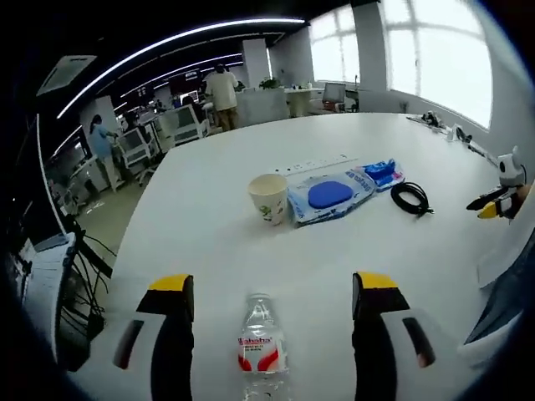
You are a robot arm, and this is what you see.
The length of the cream paper cup is what (inches)? Digits only. 3.5
Please work out how wide the cream paper cup is. Measure in inches. Digits only. 2.4
Would you say the white power strip at (299,167) or the cream paper cup is farther from the camera? white power strip
In the actual world, the white power strip at (299,167) is how far from the cream paper cup at (268,188) (inches)? Digits only. 8.0
